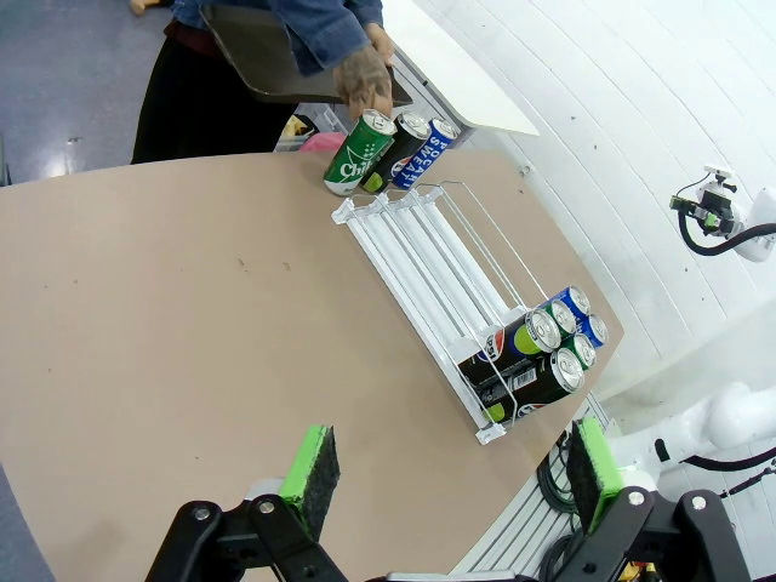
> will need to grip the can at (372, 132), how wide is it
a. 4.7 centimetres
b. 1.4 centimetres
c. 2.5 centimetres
a. 4.7 centimetres
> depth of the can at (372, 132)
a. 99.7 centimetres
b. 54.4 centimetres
b. 54.4 centimetres
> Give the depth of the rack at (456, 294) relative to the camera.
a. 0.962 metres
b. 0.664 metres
b. 0.664 metres
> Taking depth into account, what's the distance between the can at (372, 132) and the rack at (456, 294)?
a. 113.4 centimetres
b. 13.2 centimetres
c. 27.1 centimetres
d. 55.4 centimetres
c. 27.1 centimetres
